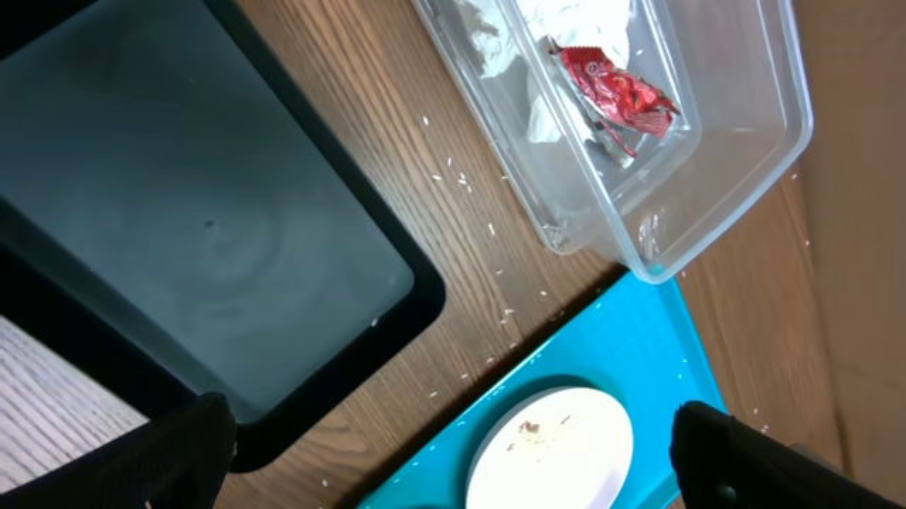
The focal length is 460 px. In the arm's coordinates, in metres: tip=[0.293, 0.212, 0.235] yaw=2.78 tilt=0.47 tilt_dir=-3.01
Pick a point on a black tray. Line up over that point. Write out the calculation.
Black tray: at (64, 303)
Going straight down, the gripper lands at: (307, 226)
Gap right in the image ≈ -0.137 m
Gap up in the image ≈ -0.036 m
Image right, in the arm's axes = (cos(yaw), sin(yaw)) = (cos(2.78), sin(2.78)) = (-0.935, 0.354)
Image up, in the arm's axes = (-sin(yaw), cos(yaw)) = (-0.354, -0.935)
Move = gap right * image right + gap up * image up = -0.137 * (-0.935, 0.354) + (-0.036) * (-0.354, -0.935) = (0.141, -0.015) m
New position = tip + move = (0.293, 0.212) + (0.141, -0.015) = (0.434, 0.197) m
Distance to move = sqrt(0.141^2 + (-0.015)^2) = 0.142 m
Lined up before moving (within 0.02 m)? 0.142 >= 0.02, so no
